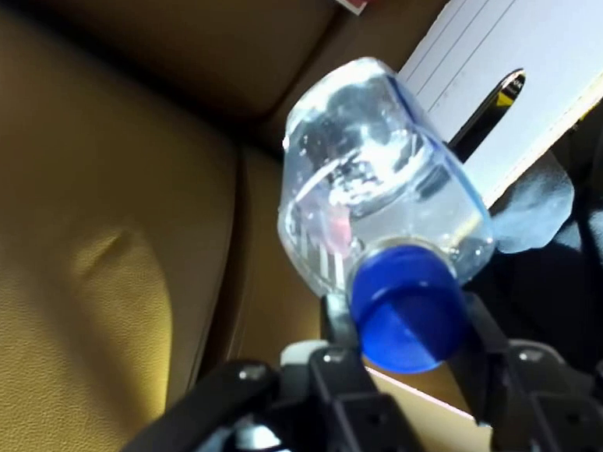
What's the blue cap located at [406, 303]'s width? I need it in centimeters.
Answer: 2.9 cm
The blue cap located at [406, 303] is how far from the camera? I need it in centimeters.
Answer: 14.7 cm
